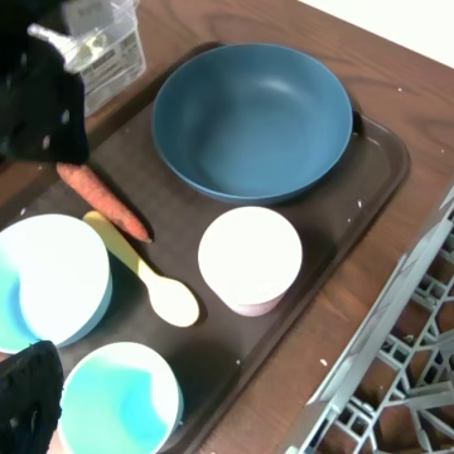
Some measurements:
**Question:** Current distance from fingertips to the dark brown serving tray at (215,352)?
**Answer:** The fingertips are 10.6 inches from the dark brown serving tray at (215,352).

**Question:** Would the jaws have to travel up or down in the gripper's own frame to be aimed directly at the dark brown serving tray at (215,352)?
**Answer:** In gripper coordinates, pointing straight at the dark brown serving tray at (215,352) requires the gripper to move down.

